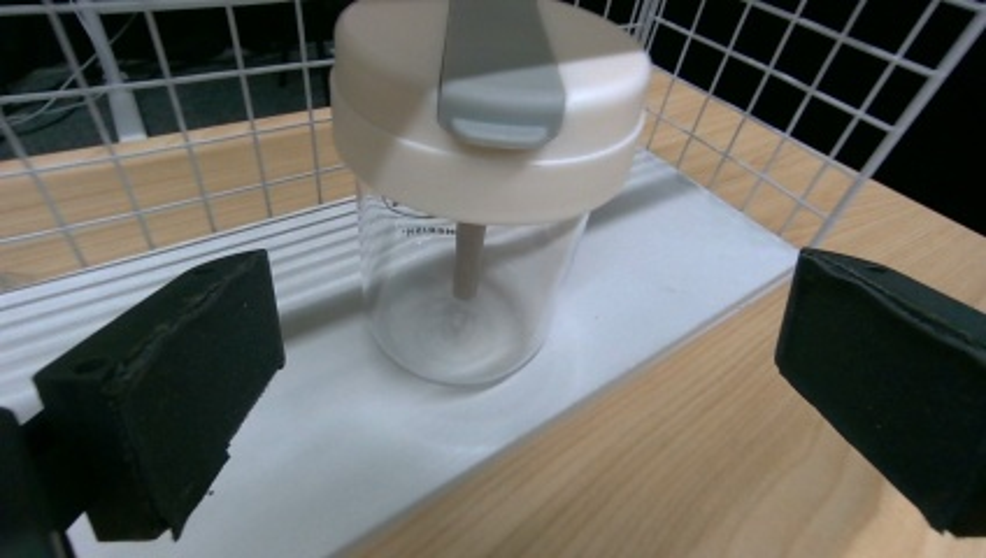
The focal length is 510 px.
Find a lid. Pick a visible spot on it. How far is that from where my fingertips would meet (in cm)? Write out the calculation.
Where the fingertips would meet: pixel (538, 288), depth ≈ 11.2 cm
Lid: pixel (536, 177), depth ≈ 11.0 cm
Ahead = object depth - fingertip depth = 11.0 - 11.2 = -0.2 cm
Right of the fingertips ≈ -0.1 cm
Down from the fingertips ≈ -2.4 cm
Straight-line distance = √(ahead² + right² + down²) = √((-0.2)² + (-0.1)² + (-2.4)²) = 2.4 cm
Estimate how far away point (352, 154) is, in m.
0.12
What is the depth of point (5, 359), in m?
0.17
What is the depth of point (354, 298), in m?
0.21
